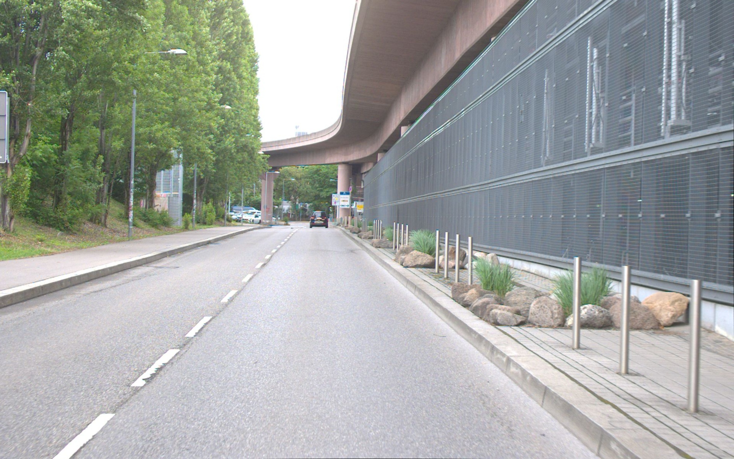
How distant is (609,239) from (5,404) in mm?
13242

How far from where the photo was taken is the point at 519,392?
37.0 ft

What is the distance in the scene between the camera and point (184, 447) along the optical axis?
28.3ft

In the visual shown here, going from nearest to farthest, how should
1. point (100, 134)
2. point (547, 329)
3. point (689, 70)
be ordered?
point (547, 329) < point (689, 70) < point (100, 134)

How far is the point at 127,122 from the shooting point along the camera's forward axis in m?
60.6

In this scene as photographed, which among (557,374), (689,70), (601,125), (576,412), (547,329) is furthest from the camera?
(601,125)

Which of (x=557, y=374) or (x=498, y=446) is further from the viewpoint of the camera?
(x=557, y=374)

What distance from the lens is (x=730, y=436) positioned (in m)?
8.32

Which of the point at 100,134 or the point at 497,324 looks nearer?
the point at 497,324

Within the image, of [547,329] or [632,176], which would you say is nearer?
[547,329]

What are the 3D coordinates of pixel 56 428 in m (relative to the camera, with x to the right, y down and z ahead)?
(-2.17, 1.43, 9.24)

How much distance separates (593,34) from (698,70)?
6.90 m

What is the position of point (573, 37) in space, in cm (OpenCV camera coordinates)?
(408, -365, 2564)

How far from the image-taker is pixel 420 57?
2896 inches

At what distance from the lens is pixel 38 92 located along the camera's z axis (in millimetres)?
41531

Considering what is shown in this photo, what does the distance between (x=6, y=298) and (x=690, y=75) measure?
10.7 metres

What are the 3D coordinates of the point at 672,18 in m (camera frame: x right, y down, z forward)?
(4.26, -2.83, 18.12)

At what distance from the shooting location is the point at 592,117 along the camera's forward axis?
77.2 feet

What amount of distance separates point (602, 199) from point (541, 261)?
6441mm

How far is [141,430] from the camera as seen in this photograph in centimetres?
930

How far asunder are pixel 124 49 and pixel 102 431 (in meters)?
43.3

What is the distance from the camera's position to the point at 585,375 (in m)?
11.1

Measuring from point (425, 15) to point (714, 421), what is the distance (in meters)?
50.3
